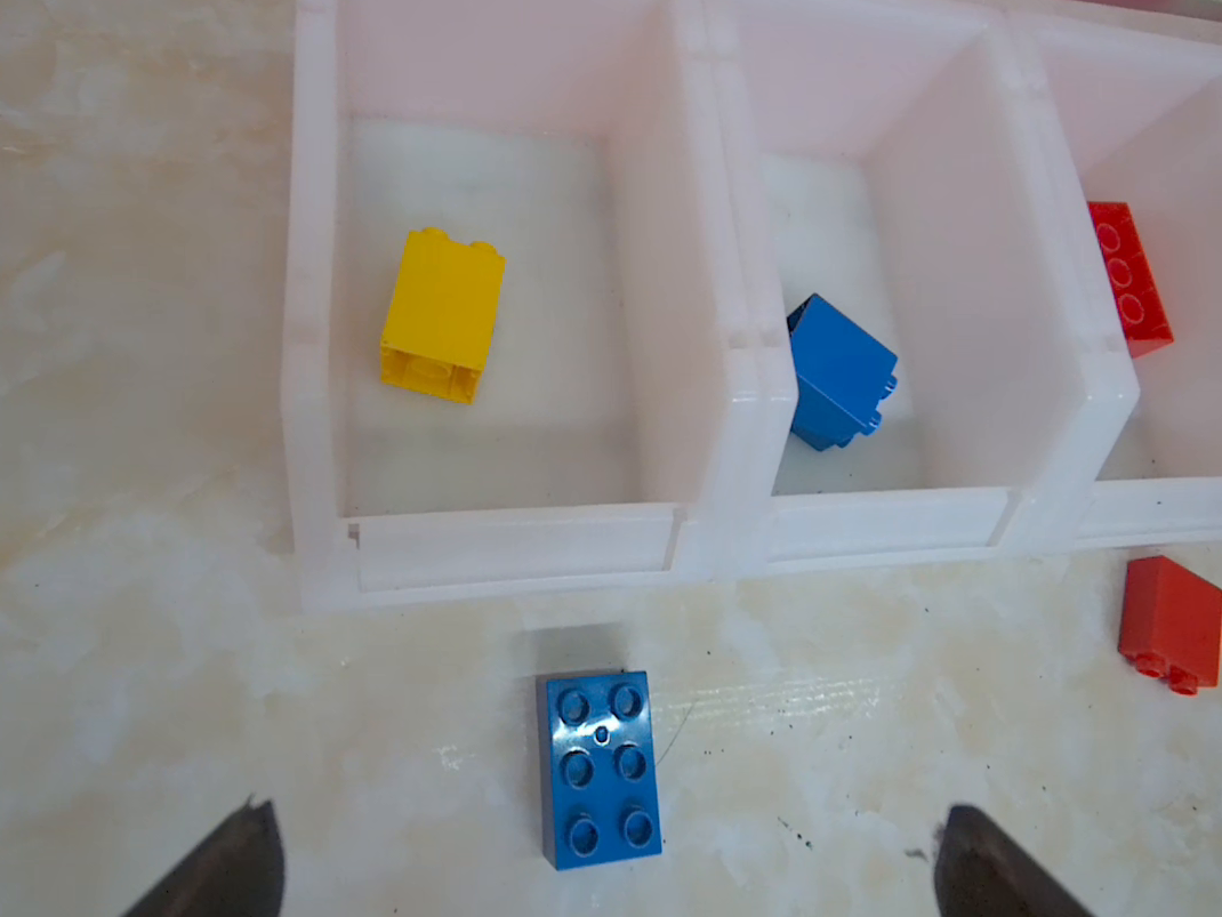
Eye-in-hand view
### To have a horizontal scan of the image reach the blue lego located at 604,806 before the small red brick located at 1175,606, should it begin at the left or right edge?
(a) left
(b) right
a

### If you subtract the horizontal image position of the small red brick located at 1175,606 from that of the blue lego located at 604,806, measured from the left edge, is the result positive?
(a) no
(b) yes
a

